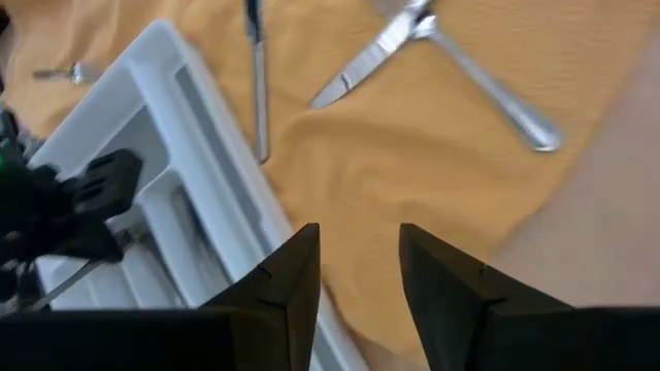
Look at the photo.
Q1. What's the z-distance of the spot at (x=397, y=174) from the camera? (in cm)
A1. 26.7 cm

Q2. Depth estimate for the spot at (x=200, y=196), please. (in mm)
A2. 304 mm

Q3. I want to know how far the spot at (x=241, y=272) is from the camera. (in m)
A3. 0.296 m

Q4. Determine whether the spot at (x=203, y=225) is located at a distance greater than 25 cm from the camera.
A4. yes

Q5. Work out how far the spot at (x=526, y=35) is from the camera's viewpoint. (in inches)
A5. 9.2 in

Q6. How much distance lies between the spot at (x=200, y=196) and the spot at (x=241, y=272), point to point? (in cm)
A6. 7.9 cm

